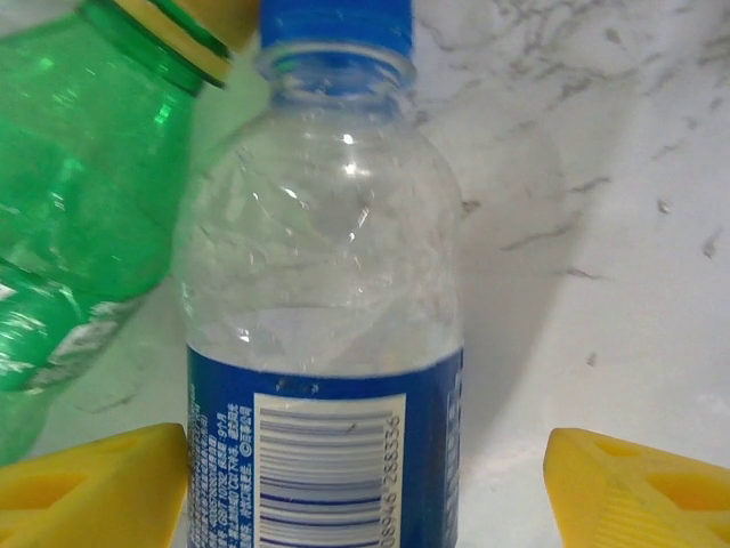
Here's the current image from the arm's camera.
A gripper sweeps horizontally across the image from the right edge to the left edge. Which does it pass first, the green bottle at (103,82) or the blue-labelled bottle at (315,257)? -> the blue-labelled bottle
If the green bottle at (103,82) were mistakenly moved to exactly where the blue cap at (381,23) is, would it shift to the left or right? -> right
